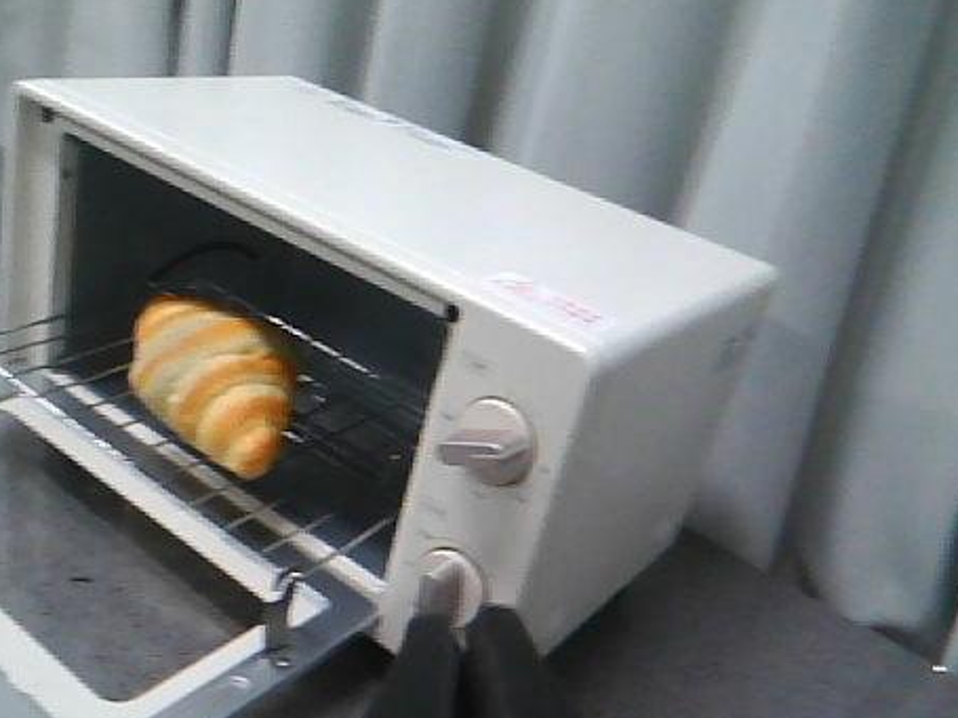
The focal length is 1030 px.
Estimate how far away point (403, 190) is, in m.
0.51
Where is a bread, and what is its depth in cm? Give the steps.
Pixel: (215, 371)
Edge pixels: (187, 442), (233, 315)
Size in the image = sqrt((233 - 187)^2 + (442 - 315)^2) = 135 px
Real size ≈ 6.8 cm
Distance from the camera = focal length * real size / size in the image = 1030 * 6.8 / 135 = 51.9 cm
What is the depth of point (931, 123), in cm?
58.9
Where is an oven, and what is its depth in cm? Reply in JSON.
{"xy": [519, 350], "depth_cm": 40.8}
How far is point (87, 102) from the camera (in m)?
0.52
